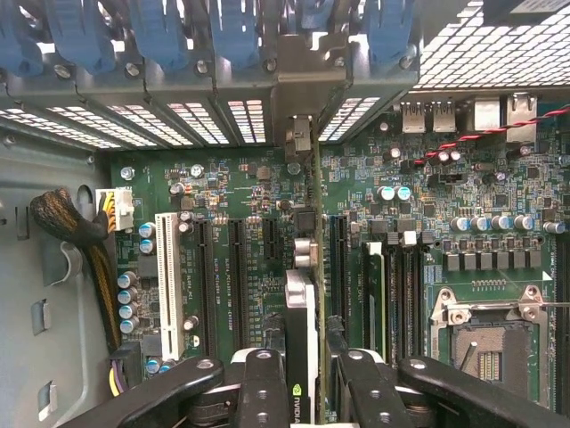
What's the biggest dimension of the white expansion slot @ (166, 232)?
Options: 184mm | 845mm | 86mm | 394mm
86mm

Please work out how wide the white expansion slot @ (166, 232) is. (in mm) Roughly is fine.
13mm.

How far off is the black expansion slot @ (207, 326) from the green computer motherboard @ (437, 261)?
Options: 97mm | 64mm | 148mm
148mm

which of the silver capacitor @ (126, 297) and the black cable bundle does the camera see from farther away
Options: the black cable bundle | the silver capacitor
the silver capacitor

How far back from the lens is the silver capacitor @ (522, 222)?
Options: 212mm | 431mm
212mm

